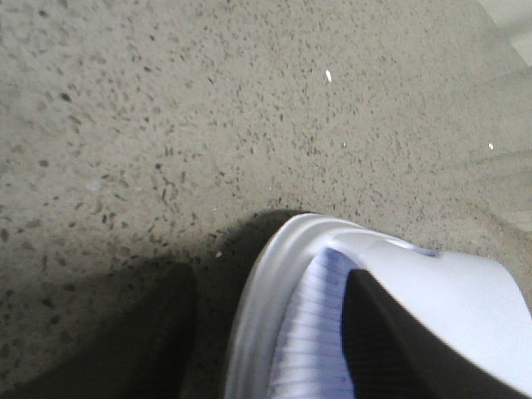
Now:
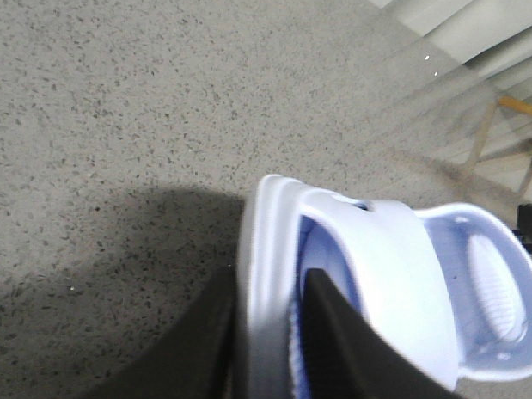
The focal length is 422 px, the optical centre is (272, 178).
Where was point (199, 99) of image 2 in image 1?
[384, 146]
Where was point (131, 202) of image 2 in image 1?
hidden
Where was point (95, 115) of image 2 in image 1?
[307, 152]
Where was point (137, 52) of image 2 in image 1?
[345, 87]
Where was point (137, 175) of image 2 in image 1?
hidden
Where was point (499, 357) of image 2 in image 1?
out of view
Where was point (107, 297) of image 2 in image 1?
hidden
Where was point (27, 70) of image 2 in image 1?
[264, 95]
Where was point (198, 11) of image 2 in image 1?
[394, 49]
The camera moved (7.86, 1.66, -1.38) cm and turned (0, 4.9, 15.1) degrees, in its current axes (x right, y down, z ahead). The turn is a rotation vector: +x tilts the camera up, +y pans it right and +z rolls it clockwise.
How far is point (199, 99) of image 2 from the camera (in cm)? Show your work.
Same point in image 1: (384, 146)
Lens distortion: small
Without the rotation = (384, 146) rotated by (0, -4.9, -15.1) degrees = (335, 124)
Shift in x = 335 - 199 = 136 px
Pixels from centre = 335 - 272 = 63 px
Depth = (focal length * move right - pixels from centre * move ahead) / shift = (422 * 7.86 - 63 * (-1.38)) / 136 = (3316.92 - (-86.94)) / 136 = 3403.86 / 136 = 25.0 cm
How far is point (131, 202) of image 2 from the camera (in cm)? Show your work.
Same point in image 1: hidden, so can't triangulate
Depth ≈ 19.5 cm
